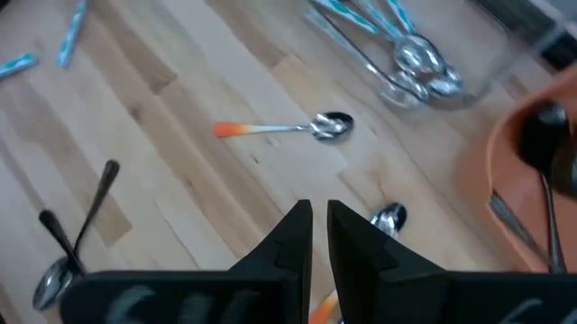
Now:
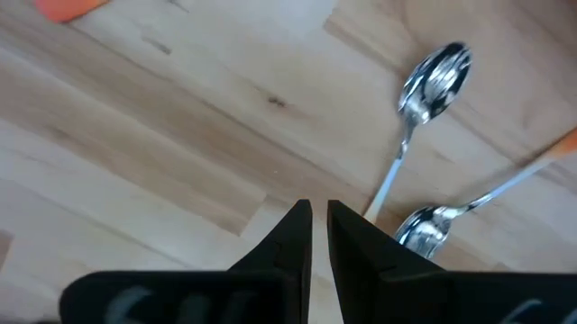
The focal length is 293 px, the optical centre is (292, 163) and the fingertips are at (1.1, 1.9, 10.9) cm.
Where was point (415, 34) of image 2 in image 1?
[382, 191]
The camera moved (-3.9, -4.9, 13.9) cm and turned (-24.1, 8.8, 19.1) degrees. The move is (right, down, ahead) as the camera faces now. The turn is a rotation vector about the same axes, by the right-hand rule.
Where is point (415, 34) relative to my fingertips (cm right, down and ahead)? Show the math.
Match in image 1: (382, 191)
Lens distortion: small
Without the rotation = (382, 191) rotated by (24.1, -8.8, -19.1) degrees = (322, 42)
Parallax in x = 322 - 415 = -93 px
Pixels from centre = 322 - 292 = 30 px
Depth = (focal length * move right - pixels from centre * move ahead) / parallax = (293 * (-3.9) - 30 * 13.9) / (-93) = (-1142.7 - 417) / (-93) = -1559.7 / (-93) = 16.8 cm
Right of the camera = (x - centre x) * depth / focal length = (415 - 292) * 16.8 / 293 = 7.1 cm
Down from the camera = (y - centre y) * depth / focal length = (34 - 163) * 16.8 / 293 = -7.4 cm
Offset = (right, down, depth) - fingertips = (7.1, -7.4, 16.8) - (1.1, 1.9, 10.9) = (6.0, -9.3, 5.9) cm
If I closed now, would that point be between the fingertips? no
